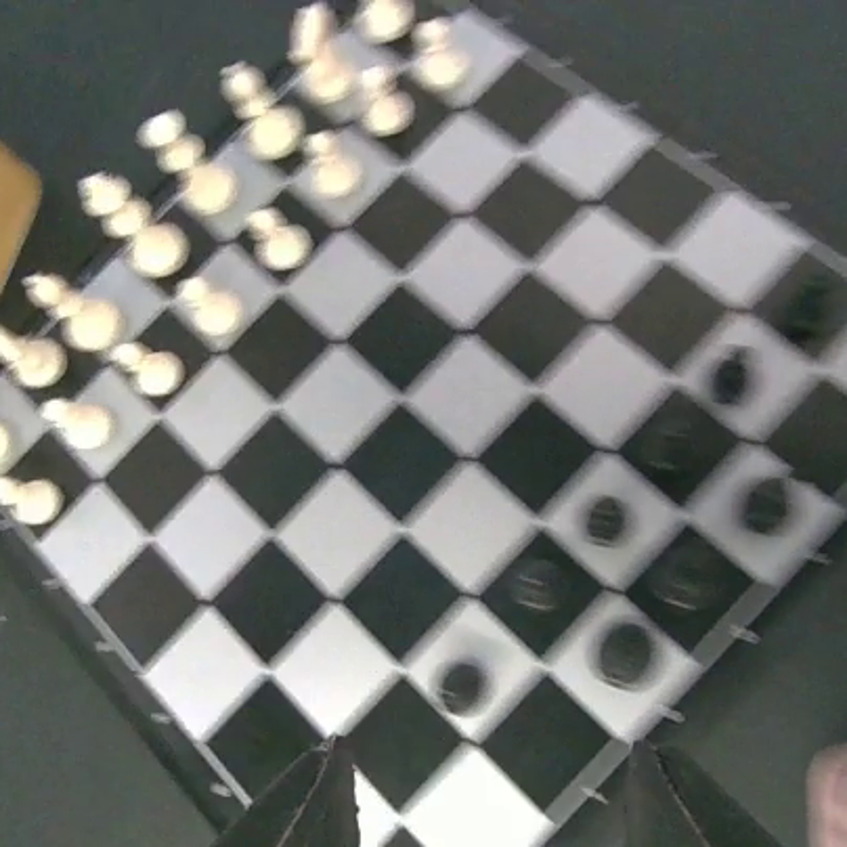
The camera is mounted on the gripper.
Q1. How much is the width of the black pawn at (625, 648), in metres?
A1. Looks like 0.016 metres.

